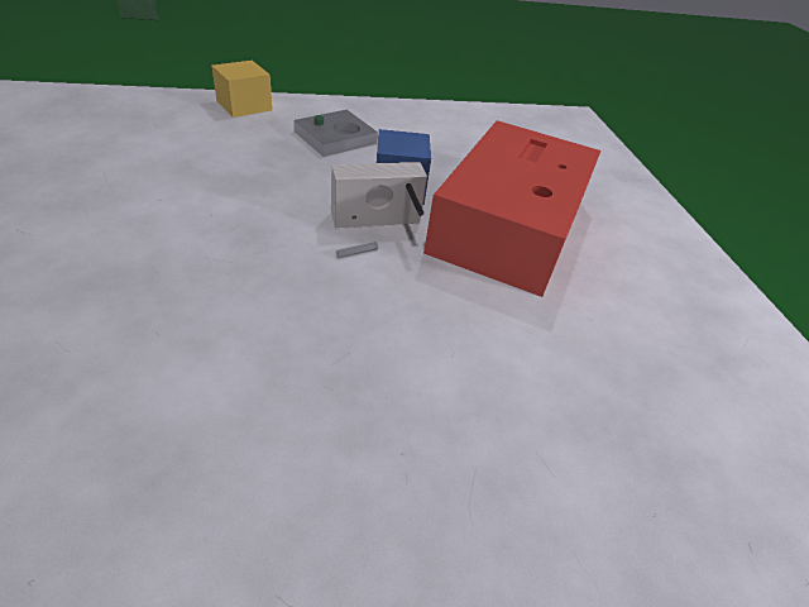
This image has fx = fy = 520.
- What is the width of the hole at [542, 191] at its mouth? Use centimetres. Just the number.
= 1.6
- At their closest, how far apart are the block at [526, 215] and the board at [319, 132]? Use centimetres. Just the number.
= 11.8
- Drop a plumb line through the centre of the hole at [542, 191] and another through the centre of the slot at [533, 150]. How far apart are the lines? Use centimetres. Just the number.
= 6.9
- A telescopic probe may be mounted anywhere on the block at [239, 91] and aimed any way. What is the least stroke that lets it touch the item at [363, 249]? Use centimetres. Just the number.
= 25.8
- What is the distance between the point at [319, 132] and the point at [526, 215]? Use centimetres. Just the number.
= 25.8
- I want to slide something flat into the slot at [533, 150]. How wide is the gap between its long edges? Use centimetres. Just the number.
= 1.6
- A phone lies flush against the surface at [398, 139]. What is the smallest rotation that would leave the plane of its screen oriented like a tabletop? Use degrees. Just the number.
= 0
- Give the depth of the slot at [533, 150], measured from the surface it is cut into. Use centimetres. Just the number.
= 0.4
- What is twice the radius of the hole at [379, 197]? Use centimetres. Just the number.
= 2.3
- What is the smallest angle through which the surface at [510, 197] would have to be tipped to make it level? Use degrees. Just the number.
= 0
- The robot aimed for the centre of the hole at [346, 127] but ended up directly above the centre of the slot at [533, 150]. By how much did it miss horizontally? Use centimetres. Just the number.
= 19.6
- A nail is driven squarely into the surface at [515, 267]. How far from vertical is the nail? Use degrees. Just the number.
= 90
